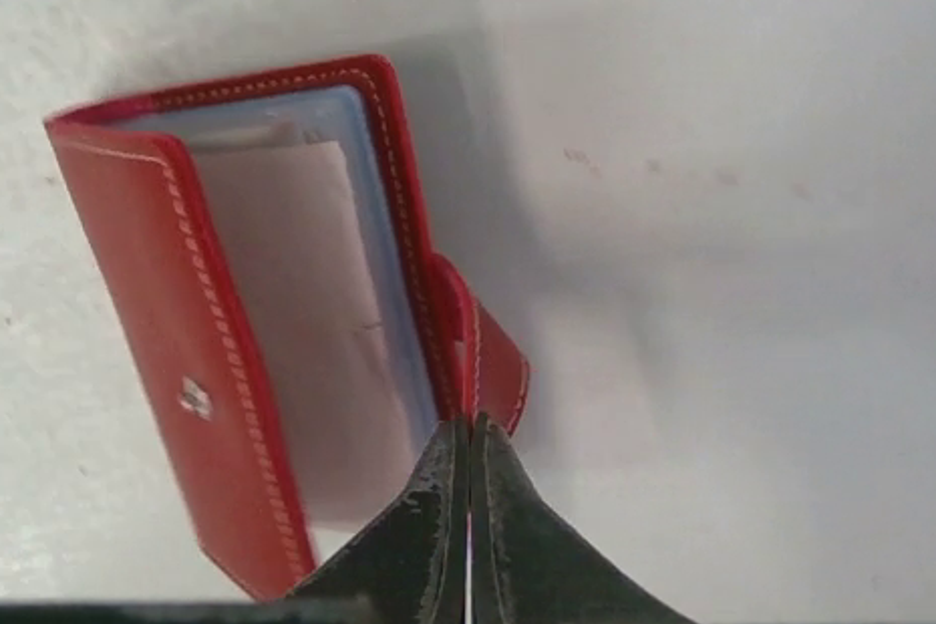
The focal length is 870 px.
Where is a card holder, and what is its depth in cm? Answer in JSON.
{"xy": [190, 363], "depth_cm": 15.9}
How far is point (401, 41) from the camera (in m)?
0.18
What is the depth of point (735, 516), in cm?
21.6
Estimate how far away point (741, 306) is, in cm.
19.2
